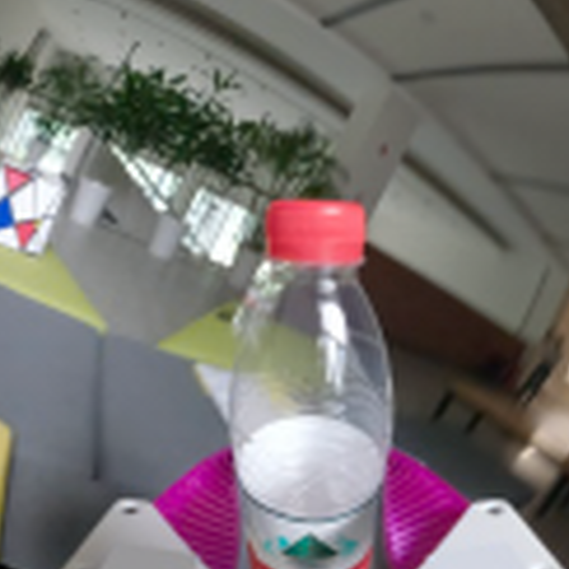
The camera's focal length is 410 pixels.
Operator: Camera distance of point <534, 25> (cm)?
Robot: 224.0 cm
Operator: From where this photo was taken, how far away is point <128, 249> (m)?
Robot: 3.509 m
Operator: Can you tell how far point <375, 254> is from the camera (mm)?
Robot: 5261 mm
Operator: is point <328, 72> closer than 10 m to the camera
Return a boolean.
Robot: True
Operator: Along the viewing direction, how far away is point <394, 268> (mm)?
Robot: 5472 mm
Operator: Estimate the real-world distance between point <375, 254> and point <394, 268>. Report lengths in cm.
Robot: 41.5 cm
